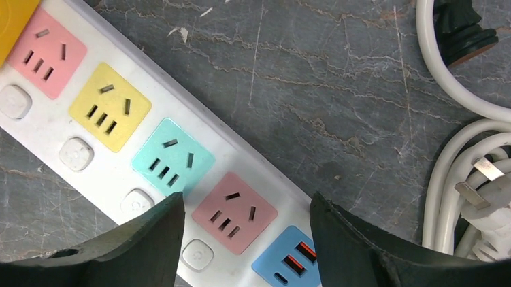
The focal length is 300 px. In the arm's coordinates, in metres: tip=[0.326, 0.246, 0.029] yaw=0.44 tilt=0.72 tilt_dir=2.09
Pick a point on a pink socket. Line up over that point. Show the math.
Pink socket: at (234, 213)
Going straight down, the gripper lands at: (247, 196)
Error right in the image ≈ -0.007 m
Error up in the image ≈ -0.009 m
Image right, in the arm's axes = (cos(yaw), sin(yaw)) = (cos(0.44), sin(0.44)) = (0.905, 0.426)
Image up, in the arm's axes = (-sin(yaw), cos(yaw)) = (-0.426, 0.905)
Move = error right · image right + error up · image up = -0.007 · (0.905, 0.426) + (-0.009) · (-0.426, 0.905) = (-0.003, -0.011) m
Goal = tip + move = (0.326, 0.246) + (-0.003, -0.011) = (0.323, 0.235) m
Length of the move = √((-0.003)² + (-0.011)²) = 0.011 m
Lined up already (within 0.02 m)? 0.011 < 0.02, so yes
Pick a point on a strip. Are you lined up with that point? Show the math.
Strip: at (39, 122)
Going straight down, the gripper lands at: (247, 196)
Error right in the image ≈ -0.109 m
Error up in the image ≈ 0.038 m
Image right, in the arm's axes = (cos(yaw), sin(yaw)) = (cos(0.44), sin(0.44)) = (0.905, 0.426)
Image up, in the arm's axes = (-sin(yaw), cos(yaw)) = (-0.426, 0.905)
Move = error right · image right + error up · image up = -0.109 · (0.905, 0.426) + 0.038 · (-0.426, 0.905) = (-0.115, -0.012) m
Goal = tip + move = (0.326, 0.246) + (-0.115, -0.012) = (0.211, 0.234) m
Length of the move = √((-0.115)² + (-0.012)²) = 0.116 m
Lined up (within 0.02 m)? 0.116 ≥ 0.02, so no
